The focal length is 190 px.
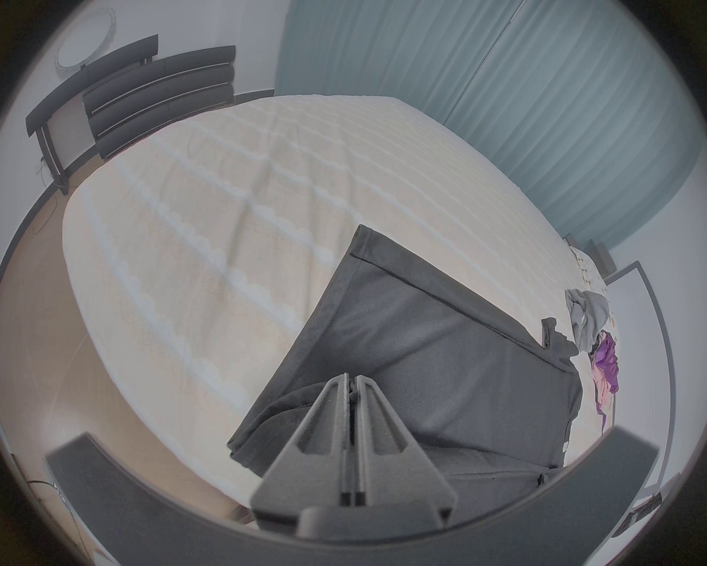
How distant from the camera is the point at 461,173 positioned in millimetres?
475

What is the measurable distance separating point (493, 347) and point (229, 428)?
0.304 meters

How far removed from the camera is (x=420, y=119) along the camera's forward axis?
0.697 meters

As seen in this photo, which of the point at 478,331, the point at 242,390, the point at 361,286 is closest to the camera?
the point at 242,390

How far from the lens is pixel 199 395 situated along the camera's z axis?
109 mm

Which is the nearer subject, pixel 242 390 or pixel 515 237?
pixel 242 390

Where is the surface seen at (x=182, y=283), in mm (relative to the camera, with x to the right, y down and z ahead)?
(-155, 0, 139)

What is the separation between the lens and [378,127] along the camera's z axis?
44.1 centimetres

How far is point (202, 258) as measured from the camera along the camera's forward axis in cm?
15.4

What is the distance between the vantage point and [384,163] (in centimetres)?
33.6

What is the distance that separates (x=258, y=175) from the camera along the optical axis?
22.3 centimetres

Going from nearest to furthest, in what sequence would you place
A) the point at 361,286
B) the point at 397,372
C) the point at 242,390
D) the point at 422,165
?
1. the point at 242,390
2. the point at 397,372
3. the point at 361,286
4. the point at 422,165

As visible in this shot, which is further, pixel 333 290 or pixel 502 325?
pixel 502 325

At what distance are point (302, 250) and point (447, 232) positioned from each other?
0.241m

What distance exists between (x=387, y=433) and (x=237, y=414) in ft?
0.412

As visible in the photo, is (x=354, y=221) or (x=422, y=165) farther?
(x=422, y=165)

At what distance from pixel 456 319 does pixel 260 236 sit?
0.802ft

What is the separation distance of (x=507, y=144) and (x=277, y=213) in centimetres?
157.7

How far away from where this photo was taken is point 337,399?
7.5cm

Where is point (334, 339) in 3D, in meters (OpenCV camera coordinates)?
(-0.016, 0.049, 0.160)

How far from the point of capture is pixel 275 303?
16.3cm

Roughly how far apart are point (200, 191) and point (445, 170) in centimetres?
54.1

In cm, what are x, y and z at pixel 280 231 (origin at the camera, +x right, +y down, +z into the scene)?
(-7.9, -5.6, 19.5)
